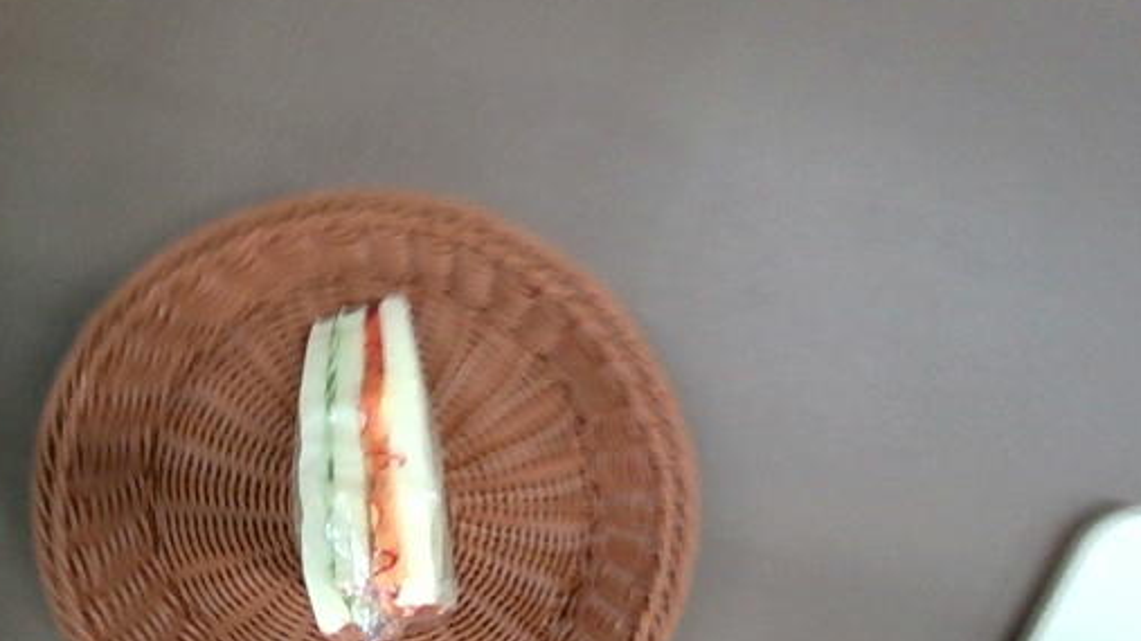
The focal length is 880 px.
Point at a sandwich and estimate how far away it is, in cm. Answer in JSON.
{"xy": [374, 468], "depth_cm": 35.0}
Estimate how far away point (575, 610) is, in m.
0.435
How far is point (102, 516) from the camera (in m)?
0.403
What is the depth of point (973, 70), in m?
0.405
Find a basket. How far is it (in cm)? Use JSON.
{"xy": [178, 547], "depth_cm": 42.8}
